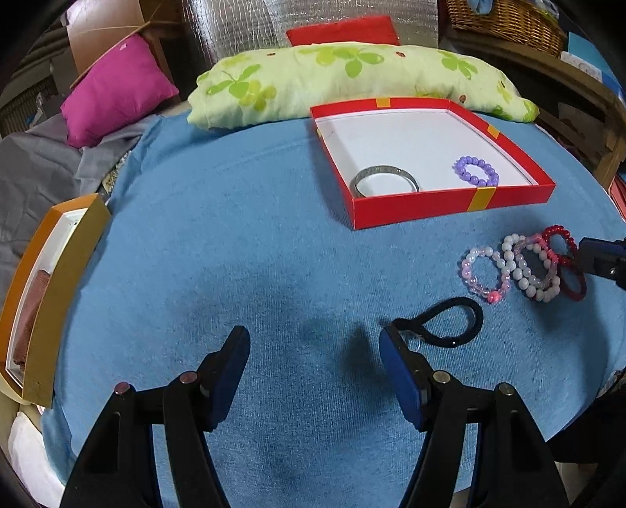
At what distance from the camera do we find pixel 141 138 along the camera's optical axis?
1.304 feet

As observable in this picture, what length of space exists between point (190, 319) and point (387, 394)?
0.507ft

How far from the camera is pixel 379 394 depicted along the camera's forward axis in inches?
4.95

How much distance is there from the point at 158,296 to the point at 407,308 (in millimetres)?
211

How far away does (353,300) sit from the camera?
0.526 ft

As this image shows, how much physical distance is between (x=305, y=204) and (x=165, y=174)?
0.300 metres

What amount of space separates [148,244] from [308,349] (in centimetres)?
22.6

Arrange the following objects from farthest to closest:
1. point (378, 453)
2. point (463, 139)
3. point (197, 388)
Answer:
point (463, 139) → point (378, 453) → point (197, 388)

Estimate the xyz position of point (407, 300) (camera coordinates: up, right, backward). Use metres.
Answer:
(-0.022, 0.064, -0.153)

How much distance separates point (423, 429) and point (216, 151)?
431 millimetres

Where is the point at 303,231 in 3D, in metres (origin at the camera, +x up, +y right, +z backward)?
(0.032, -0.008, -0.202)

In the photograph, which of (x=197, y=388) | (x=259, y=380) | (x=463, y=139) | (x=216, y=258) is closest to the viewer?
(x=197, y=388)

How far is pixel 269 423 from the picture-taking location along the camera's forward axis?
0.127 m

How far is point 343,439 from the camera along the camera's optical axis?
116 mm

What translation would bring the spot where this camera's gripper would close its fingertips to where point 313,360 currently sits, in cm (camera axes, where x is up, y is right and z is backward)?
(-2.3, 0.1, -1.3)

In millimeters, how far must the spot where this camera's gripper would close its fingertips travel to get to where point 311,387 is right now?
39

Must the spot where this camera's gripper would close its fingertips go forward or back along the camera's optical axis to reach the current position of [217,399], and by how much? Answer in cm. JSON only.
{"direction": "back", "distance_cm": 6.1}

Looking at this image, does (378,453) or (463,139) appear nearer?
(378,453)

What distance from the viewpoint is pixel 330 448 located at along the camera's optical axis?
114 millimetres

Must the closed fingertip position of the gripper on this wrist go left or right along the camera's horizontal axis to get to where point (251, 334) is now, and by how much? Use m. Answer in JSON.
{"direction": "left", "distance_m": 0.042}

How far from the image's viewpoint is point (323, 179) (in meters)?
0.242

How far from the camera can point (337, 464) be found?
109 mm

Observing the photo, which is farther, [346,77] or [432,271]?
[346,77]

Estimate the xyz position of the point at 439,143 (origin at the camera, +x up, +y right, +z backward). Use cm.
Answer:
(16.4, 16.7, -25.4)

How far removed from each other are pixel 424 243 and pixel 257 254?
136mm

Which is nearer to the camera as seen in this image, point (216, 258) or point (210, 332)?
point (210, 332)

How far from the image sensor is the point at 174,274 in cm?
20.0
